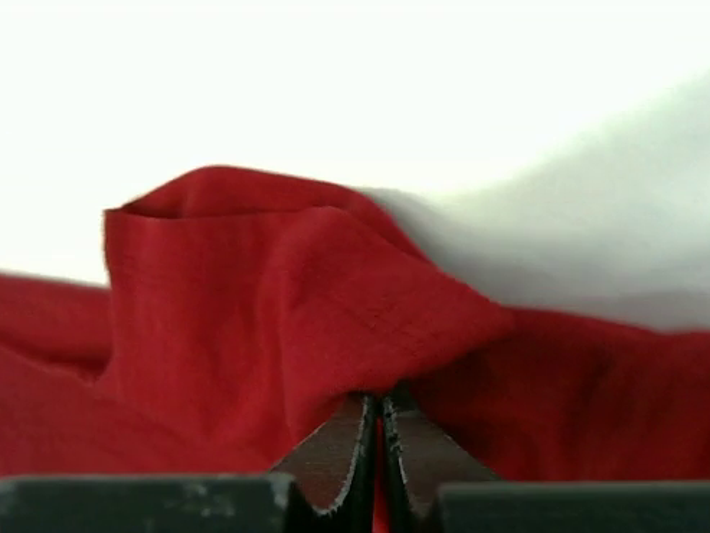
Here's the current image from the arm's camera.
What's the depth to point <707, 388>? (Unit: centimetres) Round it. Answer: Roughly 13 cm from the viewpoint.
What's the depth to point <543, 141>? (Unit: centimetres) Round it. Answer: Roughly 15 cm from the viewpoint.
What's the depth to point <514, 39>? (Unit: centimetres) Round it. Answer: Roughly 15 cm from the viewpoint.
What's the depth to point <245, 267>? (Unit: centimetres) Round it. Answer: Roughly 20 cm from the viewpoint.
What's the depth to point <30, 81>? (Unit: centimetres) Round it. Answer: Roughly 26 cm from the viewpoint.
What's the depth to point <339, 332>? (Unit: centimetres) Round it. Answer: Roughly 16 cm from the viewpoint.
